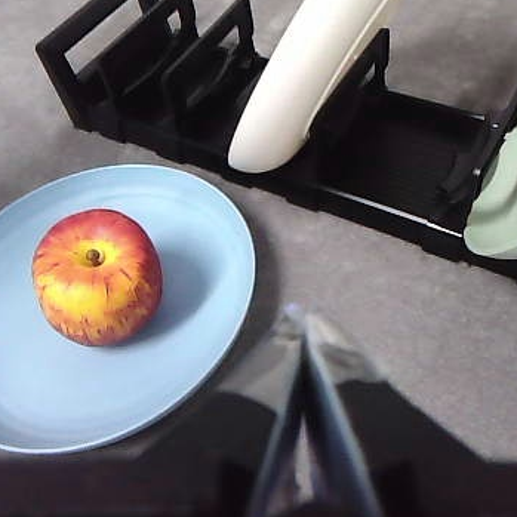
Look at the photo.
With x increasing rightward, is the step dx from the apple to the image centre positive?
yes
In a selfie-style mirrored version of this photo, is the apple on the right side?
yes
